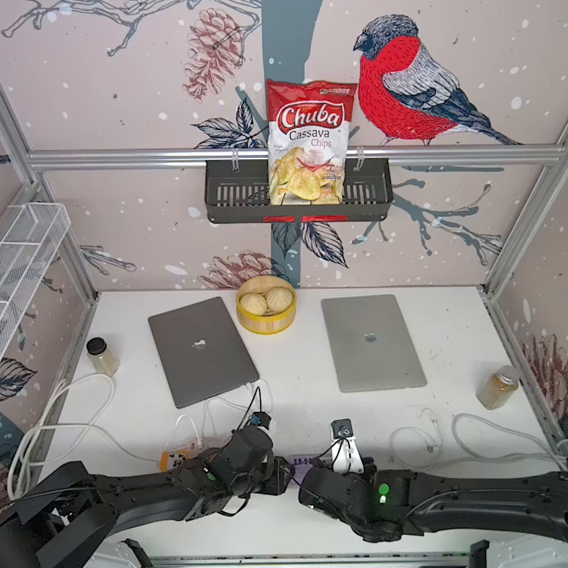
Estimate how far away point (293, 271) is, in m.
1.25
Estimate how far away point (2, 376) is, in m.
0.89
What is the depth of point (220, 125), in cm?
93.1
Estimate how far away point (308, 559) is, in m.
0.80
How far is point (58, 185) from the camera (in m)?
1.02
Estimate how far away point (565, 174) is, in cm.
96.2
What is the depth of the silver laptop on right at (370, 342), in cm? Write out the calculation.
Physical size ≈ 21.6 cm
Edge pixels: (331, 350), (409, 334)
Size in pixels = √((409 - 331)² + (350 - 334)²) = 80 px
Focal length ≈ 420 px
Distance = focal length · physical size / size in pixels = 420 · 21.6 / 80 = 113.4 cm
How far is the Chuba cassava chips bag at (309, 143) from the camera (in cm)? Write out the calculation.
Physical size ≈ 16.4 cm
Edge pixels: (270, 143), (348, 143)
Size in pixels = 348 - 270 = 78 px
Distance = focal length · physical size / size in pixels = 420 · 16.4 / 78 = 88.3 cm
